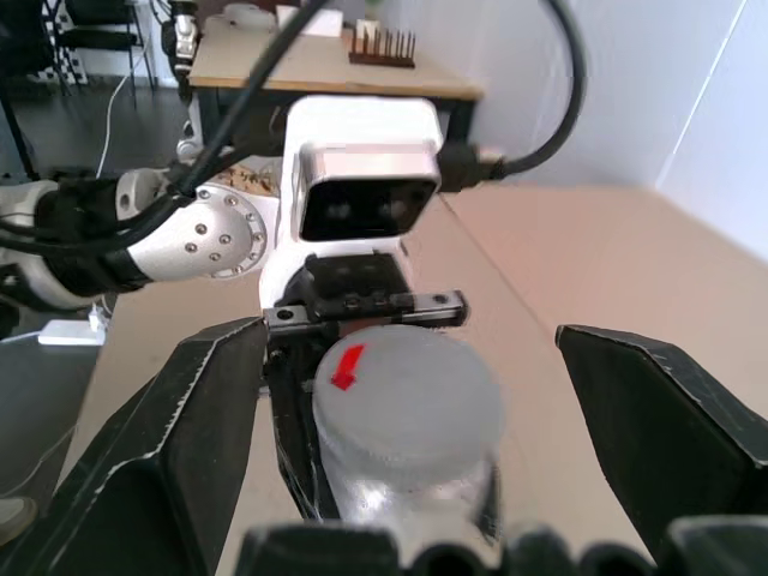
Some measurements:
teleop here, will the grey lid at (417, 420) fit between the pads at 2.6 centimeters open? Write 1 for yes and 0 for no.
0
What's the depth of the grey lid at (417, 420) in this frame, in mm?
107 millimeters
